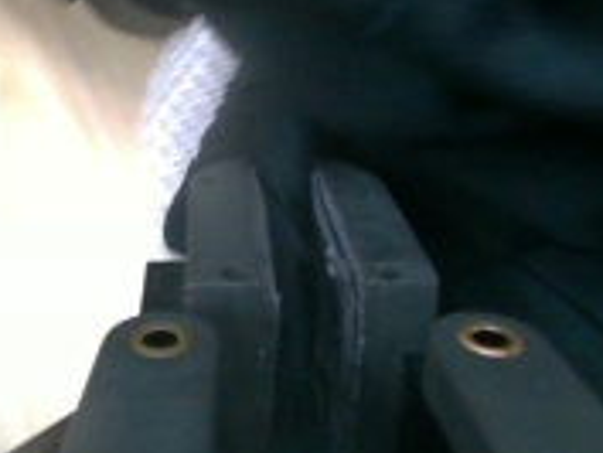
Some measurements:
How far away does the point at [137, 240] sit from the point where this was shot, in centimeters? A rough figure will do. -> Around 13 centimeters
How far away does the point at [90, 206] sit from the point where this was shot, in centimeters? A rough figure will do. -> Around 14 centimeters
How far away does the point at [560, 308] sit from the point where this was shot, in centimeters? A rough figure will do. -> Around 9 centimeters
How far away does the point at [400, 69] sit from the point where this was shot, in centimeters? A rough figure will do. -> Around 9 centimeters
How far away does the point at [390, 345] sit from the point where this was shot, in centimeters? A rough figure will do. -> Around 8 centimeters
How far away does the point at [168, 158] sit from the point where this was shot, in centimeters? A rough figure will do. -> Around 13 centimeters
